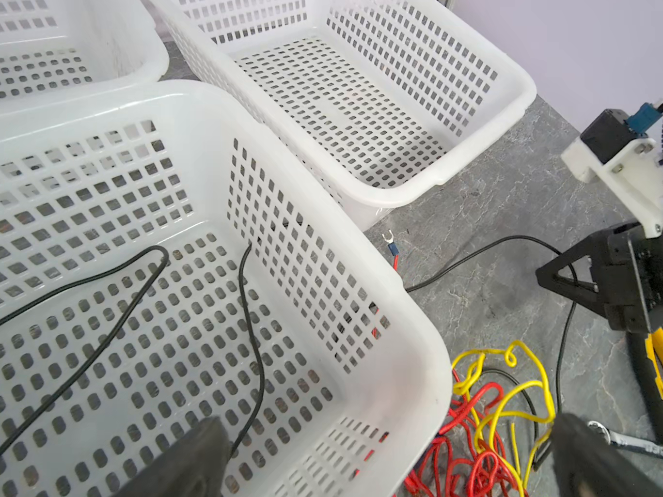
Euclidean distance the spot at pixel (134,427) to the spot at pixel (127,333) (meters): 0.06
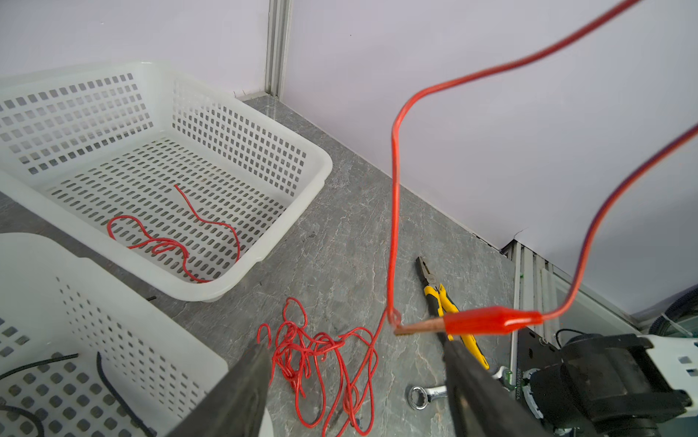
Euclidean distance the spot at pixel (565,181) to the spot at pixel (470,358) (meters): 0.56
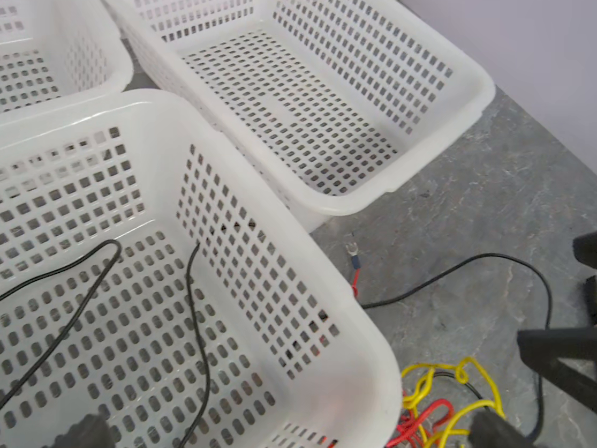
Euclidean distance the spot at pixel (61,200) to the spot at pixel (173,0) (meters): 0.27
